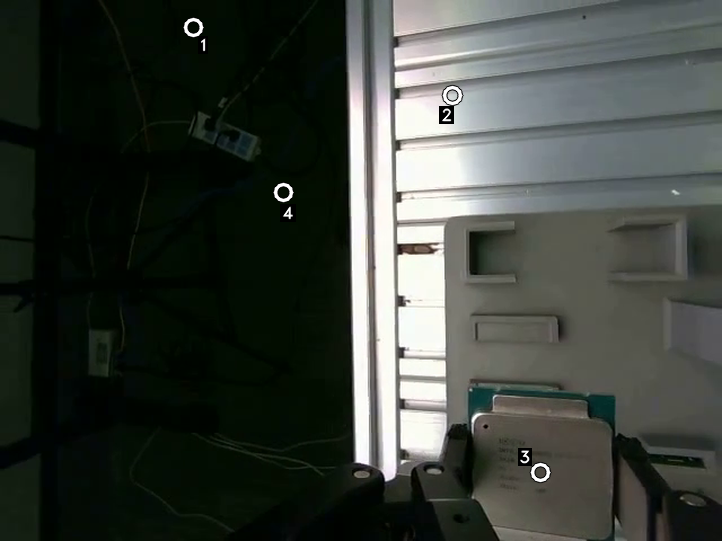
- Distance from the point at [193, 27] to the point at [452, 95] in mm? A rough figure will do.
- 1209mm
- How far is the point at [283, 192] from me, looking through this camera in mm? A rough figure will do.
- 1176mm
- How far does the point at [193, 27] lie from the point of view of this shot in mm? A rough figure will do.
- 1244mm
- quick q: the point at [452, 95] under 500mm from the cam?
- yep
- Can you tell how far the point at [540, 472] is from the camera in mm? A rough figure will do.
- 134mm
